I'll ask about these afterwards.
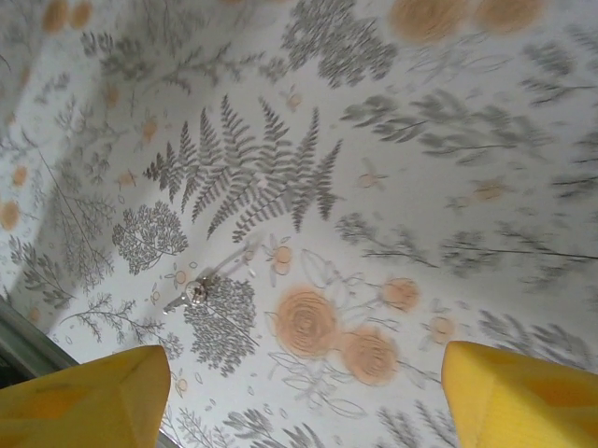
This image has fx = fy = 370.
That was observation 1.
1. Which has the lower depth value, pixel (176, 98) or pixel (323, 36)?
Pixel (323, 36).
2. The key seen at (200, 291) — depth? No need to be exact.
About 247 mm.
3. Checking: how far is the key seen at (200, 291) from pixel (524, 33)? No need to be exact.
About 241 mm.
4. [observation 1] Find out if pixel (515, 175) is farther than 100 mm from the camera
Yes.
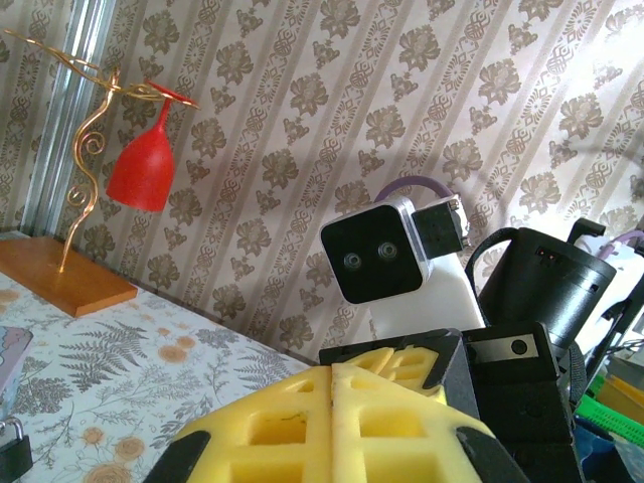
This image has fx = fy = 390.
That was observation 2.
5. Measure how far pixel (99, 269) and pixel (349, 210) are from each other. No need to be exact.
About 441 mm.
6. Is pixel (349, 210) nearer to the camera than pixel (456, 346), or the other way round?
Pixel (456, 346).
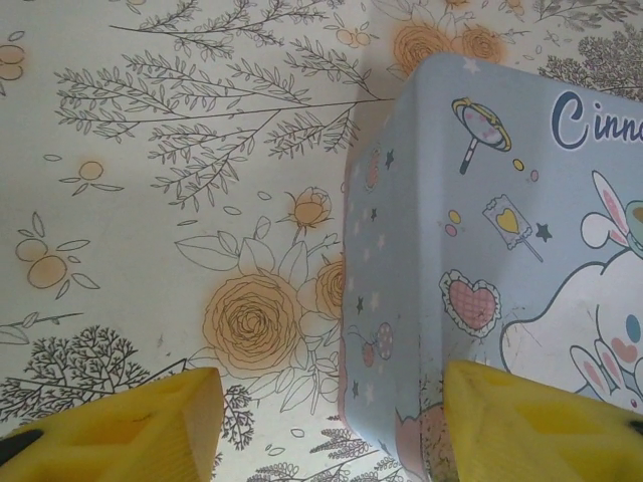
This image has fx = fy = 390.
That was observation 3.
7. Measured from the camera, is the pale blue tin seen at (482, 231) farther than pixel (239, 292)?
No.
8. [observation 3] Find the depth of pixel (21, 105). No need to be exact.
About 154 mm.
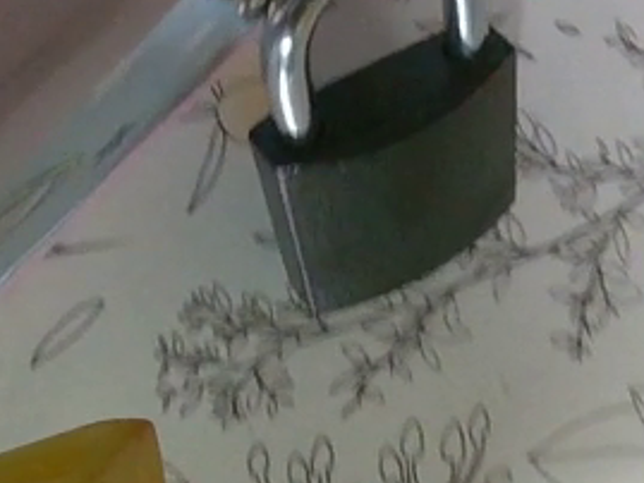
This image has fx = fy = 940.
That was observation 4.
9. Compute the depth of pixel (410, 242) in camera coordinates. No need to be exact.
About 118 mm.
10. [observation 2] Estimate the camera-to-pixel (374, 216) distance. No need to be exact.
About 171 mm.
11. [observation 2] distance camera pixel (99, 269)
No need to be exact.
About 665 mm.
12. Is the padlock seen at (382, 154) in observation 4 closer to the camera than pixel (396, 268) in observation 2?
Yes.
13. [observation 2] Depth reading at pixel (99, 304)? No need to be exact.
About 587 mm.
